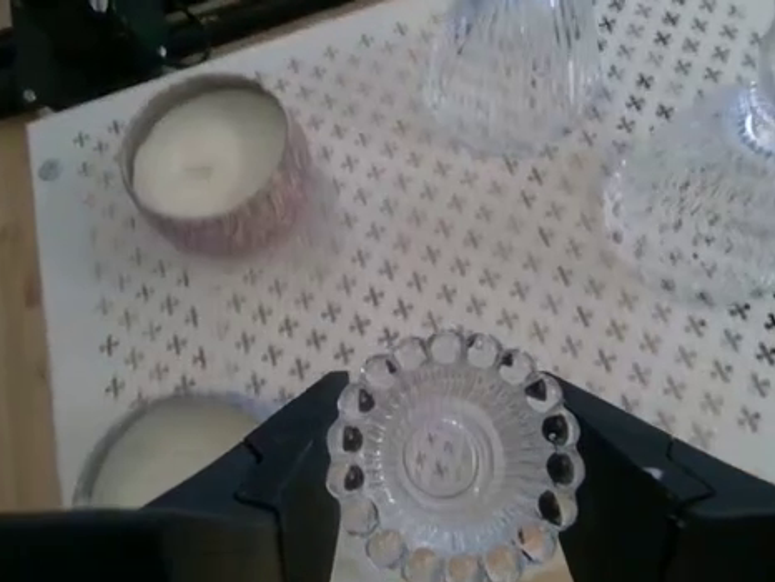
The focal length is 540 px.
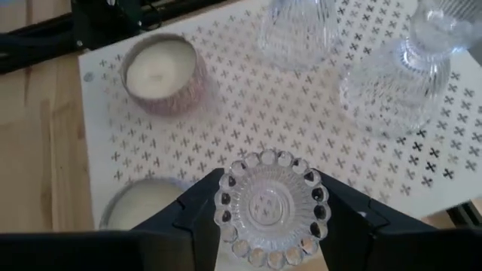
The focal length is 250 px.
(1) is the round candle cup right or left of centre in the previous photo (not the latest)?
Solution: Left.
